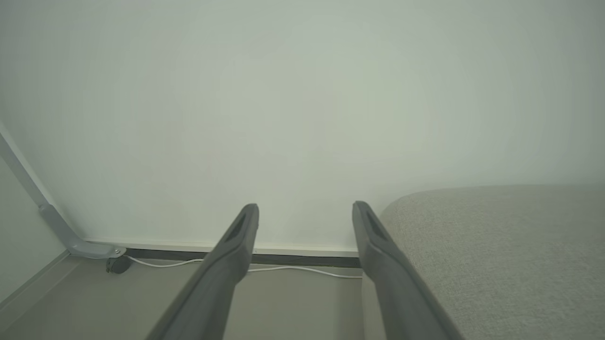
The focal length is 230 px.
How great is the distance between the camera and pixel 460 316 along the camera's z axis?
7.66 inches

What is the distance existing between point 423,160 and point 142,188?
0.728 metres

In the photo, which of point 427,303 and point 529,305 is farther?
point 529,305

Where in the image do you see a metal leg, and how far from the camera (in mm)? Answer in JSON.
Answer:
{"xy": [61, 231], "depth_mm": 715}

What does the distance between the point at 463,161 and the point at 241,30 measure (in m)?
0.511

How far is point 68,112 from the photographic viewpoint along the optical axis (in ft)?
1.802

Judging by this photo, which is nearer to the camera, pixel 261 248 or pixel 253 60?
pixel 253 60

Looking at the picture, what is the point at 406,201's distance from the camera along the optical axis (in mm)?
374

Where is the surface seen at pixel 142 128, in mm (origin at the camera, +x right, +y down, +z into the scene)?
(-381, -142, 546)

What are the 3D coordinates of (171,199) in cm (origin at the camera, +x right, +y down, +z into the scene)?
(-37.2, 3.4, 65.3)

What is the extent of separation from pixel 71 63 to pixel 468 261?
0.807 m

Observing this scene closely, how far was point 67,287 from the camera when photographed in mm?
704

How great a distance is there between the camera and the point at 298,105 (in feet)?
1.547

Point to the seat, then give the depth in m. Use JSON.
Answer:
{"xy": [496, 255], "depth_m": 0.230}

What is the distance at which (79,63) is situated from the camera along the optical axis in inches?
19.08

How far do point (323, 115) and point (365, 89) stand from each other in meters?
0.094

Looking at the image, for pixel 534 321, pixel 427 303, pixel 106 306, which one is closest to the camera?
pixel 427 303

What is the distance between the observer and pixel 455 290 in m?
0.215

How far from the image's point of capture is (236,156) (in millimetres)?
552
